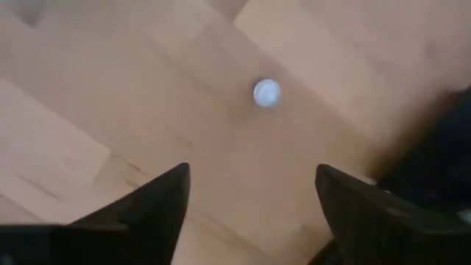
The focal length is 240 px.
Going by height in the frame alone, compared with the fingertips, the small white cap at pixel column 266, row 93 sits higher.
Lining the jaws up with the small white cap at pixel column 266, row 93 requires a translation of 11 mm to the right and 24 mm up.
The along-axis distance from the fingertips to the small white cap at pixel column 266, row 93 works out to 64 mm.
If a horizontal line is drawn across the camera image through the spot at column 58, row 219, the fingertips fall above it.
